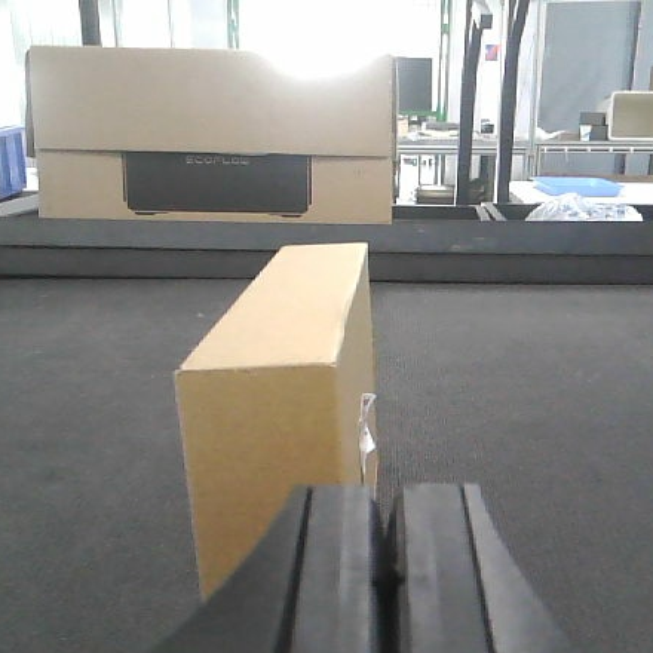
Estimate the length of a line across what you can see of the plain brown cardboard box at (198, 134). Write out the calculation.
Physical size ≈ 47.4 cm
Edge pixels: (35, 132), (394, 137)
Size in the image = √((394 − 35)² + (137 − 132)²) = 359 px
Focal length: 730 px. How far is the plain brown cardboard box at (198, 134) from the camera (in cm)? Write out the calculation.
Depth = focal length × physical size ÷ size in the image = 730 × 47.4 ÷ 359 = 96.4 cm
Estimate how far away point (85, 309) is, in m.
0.857
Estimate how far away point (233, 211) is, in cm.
103.4
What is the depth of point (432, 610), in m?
0.085
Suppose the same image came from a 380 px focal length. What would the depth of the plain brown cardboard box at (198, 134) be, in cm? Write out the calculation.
Depth = focal length × physical size ÷ size in the image = 380 × 47.4 ÷ 359 = 50.2 cm
